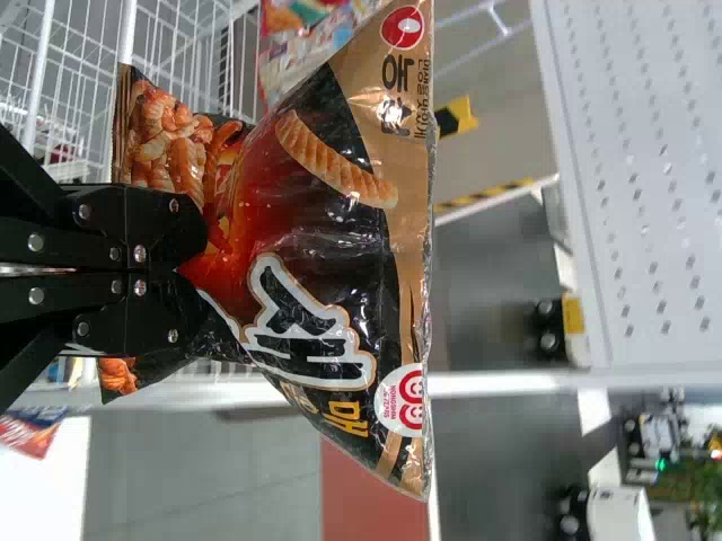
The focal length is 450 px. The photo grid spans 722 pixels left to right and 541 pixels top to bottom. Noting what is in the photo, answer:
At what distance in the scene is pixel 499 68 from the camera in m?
1.623

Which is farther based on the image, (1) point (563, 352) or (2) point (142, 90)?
(1) point (563, 352)

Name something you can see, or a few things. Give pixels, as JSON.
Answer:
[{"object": "round red-and-white label", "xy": [403, 398]}, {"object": "red oval emblem", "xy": [403, 27]}]

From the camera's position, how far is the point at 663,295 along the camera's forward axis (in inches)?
13.67

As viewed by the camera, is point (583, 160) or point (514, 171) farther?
point (514, 171)

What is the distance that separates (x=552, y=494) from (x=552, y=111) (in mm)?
4361

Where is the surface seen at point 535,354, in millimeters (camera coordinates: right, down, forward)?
(1605, 825, 4208)

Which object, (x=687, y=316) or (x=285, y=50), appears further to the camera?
(x=285, y=50)

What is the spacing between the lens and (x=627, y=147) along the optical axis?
38.4 cm

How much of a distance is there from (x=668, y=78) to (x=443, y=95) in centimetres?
149.3

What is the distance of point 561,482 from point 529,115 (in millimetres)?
3763

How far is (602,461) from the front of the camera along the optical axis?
17.270ft

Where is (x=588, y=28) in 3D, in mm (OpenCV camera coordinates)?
(214, -231, 424)

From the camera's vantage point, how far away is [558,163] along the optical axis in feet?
1.368

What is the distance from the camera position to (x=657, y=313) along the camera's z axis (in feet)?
1.140

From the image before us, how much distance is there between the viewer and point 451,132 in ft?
5.705

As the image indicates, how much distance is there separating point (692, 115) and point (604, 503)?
455.0cm

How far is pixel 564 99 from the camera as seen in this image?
1.392ft
